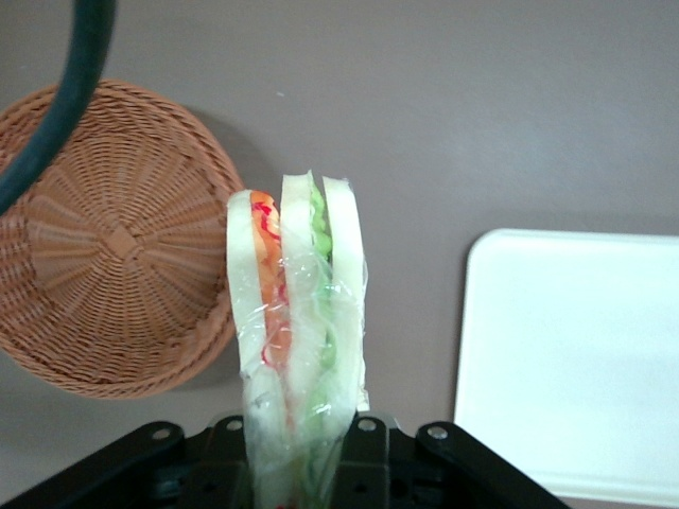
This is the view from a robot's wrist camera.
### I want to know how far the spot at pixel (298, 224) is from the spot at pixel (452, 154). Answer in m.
distance from the spot at pixel (298, 224) to the spot at pixel (452, 154) is roughly 0.285 m

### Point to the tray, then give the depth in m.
(579, 360), 0.402 m

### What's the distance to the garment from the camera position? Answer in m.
No garment in view, so I can't say.

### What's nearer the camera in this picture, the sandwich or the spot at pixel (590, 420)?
Between the sandwich and the spot at pixel (590, 420), the lens is nearest to the sandwich.

